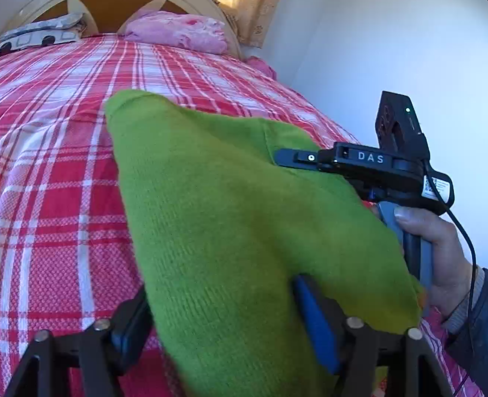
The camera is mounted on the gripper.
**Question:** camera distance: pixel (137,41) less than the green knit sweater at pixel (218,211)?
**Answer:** No.

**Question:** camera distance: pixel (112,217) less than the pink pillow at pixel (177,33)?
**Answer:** Yes.

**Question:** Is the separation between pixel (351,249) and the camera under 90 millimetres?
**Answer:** No.

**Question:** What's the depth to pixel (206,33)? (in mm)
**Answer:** Maybe 941 millimetres.

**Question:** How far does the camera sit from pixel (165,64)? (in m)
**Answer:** Around 0.493 metres.

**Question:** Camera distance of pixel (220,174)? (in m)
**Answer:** Close to 0.127 metres.

